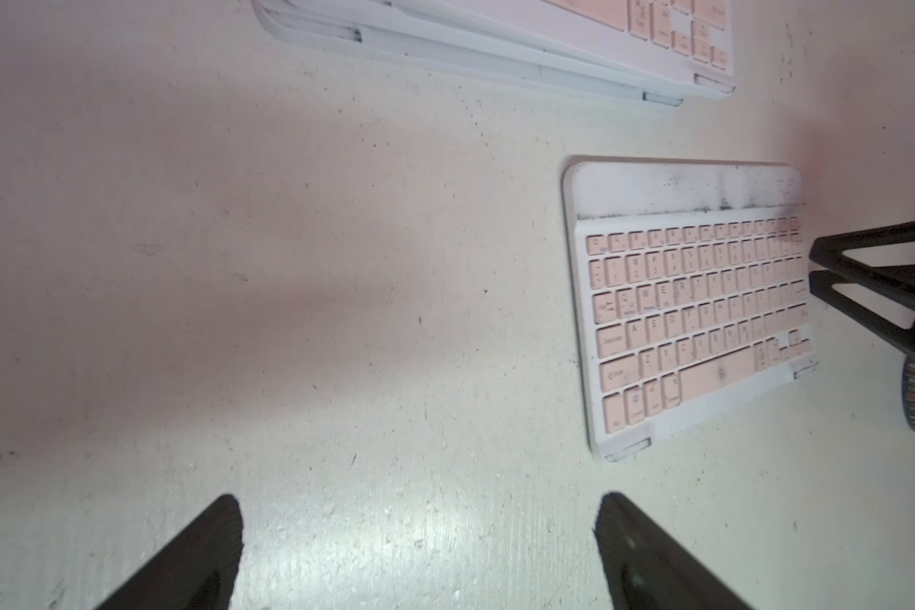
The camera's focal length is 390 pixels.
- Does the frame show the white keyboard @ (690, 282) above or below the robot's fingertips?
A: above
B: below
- A
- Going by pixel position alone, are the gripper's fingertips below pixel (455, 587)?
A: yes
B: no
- B
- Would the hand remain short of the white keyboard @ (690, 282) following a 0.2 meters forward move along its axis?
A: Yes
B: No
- B
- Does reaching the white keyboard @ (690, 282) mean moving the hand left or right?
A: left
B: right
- B
